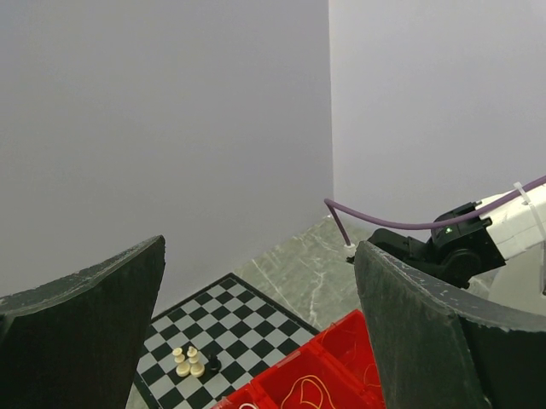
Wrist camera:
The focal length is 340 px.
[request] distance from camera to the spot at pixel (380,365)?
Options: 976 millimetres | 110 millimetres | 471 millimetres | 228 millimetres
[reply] 110 millimetres
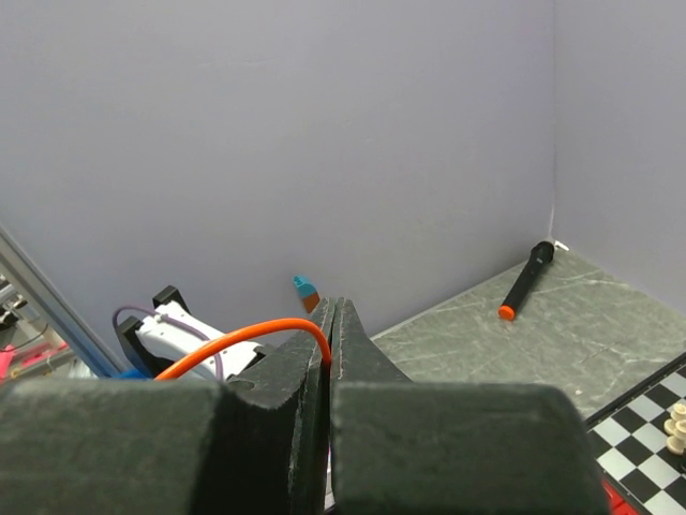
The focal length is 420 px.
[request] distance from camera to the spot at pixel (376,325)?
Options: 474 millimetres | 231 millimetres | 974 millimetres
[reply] 974 millimetres
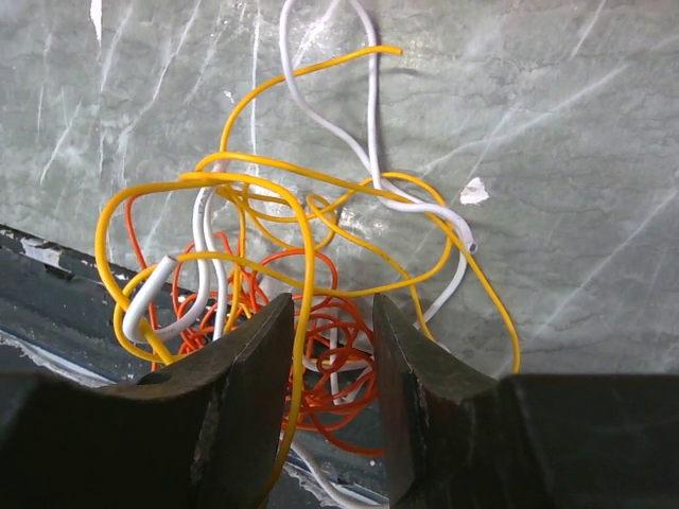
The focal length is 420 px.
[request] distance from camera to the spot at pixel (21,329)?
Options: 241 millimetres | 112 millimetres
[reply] 241 millimetres
